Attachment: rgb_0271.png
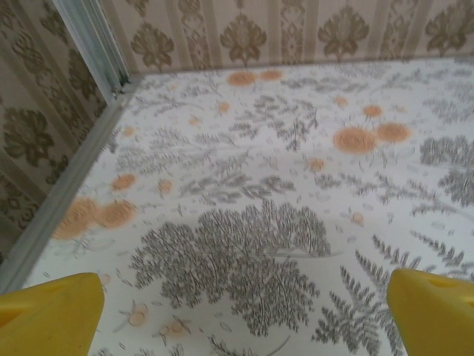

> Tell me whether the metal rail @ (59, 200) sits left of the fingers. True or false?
true
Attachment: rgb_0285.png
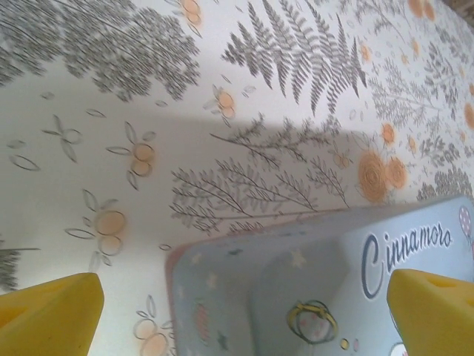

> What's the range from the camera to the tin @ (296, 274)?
approximately 0.087 m
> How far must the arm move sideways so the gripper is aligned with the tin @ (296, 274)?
right 0.015 m
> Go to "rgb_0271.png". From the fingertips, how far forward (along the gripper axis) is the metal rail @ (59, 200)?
approximately 0.191 m
